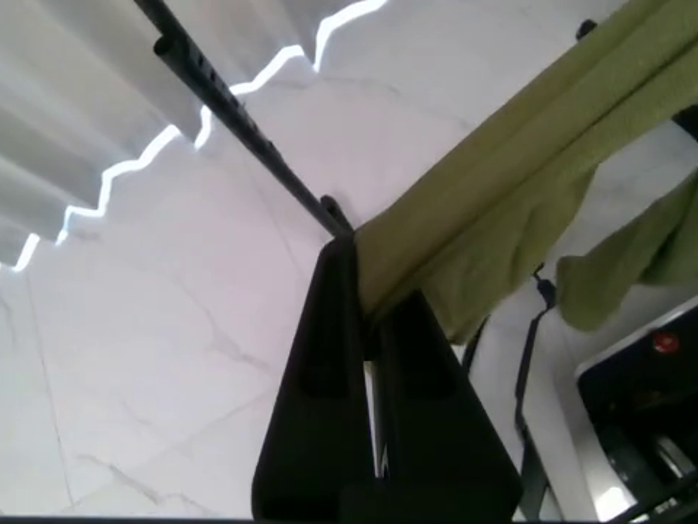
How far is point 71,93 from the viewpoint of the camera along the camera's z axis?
3.671 feet

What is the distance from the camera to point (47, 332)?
1.313 metres

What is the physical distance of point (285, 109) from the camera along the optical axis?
4.300 feet

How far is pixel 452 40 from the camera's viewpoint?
1.230 metres

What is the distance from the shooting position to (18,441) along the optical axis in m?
1.232

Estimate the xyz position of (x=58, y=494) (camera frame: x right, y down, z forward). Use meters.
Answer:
(-0.747, 0.598, 1.152)

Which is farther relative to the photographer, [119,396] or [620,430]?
[119,396]

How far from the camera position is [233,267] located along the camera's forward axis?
1.204 metres

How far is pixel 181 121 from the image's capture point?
1307mm

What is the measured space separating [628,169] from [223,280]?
95.2 centimetres

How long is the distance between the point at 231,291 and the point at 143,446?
17.26 inches

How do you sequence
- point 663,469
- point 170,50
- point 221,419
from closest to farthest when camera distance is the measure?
point 170,50, point 663,469, point 221,419

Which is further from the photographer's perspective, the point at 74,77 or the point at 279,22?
the point at 279,22

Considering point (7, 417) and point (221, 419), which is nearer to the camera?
point (221, 419)

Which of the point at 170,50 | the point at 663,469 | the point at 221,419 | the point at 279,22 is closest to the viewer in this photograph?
the point at 170,50

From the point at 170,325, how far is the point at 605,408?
3.210ft

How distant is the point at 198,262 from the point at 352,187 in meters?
0.455

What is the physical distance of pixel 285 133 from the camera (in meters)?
1.289

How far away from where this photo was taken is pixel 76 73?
1081 mm

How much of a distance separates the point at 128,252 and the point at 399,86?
876 millimetres

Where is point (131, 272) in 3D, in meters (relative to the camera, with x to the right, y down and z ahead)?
(-0.615, 0.030, 1.290)

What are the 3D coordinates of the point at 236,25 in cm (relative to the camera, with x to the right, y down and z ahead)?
(-29.5, -61.7, 120.7)

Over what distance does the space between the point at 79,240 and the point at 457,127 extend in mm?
1131
